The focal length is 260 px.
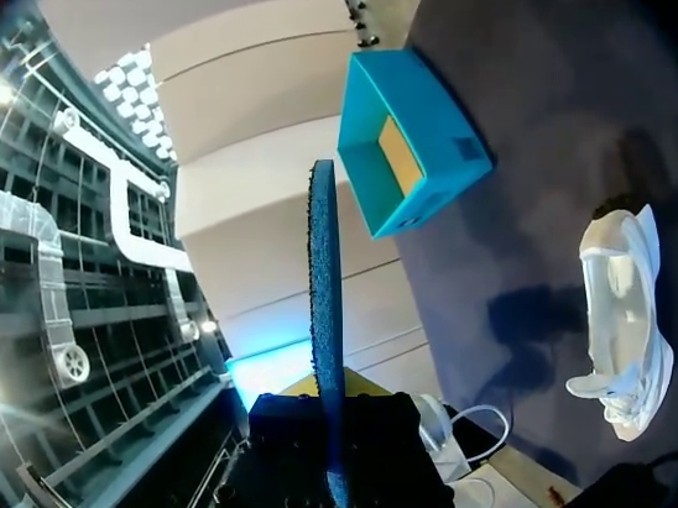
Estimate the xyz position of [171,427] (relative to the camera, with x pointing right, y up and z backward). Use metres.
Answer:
(-3.595, -3.617, -3.767)

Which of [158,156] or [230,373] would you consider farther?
[158,156]

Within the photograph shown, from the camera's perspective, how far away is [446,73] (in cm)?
36.1

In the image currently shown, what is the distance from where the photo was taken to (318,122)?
2.006m

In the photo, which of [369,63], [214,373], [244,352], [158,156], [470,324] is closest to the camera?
[369,63]

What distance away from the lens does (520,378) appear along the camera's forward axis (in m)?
0.398

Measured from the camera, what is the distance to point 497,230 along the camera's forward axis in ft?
1.313

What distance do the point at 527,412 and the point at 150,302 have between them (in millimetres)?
6389

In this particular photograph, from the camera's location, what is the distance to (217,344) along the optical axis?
5.851 meters

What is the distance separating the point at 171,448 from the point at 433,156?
20.026 ft

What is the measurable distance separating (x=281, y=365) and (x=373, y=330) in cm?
77.9

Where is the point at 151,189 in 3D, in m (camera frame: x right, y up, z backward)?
(-4.183, 1.536, -4.633)

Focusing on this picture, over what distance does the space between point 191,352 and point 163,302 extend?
150.8 cm

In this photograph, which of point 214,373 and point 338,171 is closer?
point 338,171

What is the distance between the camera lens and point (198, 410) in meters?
4.537

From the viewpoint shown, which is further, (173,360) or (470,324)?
(173,360)

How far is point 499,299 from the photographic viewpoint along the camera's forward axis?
0.443 meters

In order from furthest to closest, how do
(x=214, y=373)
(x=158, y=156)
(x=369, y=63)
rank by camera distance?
(x=214, y=373) → (x=158, y=156) → (x=369, y=63)

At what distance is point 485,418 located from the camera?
54.7 centimetres

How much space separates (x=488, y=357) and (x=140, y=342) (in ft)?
19.568

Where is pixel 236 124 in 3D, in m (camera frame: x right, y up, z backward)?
(-0.819, 1.074, -1.824)

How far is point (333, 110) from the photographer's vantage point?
203.3 cm

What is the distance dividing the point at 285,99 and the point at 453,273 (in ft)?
6.448
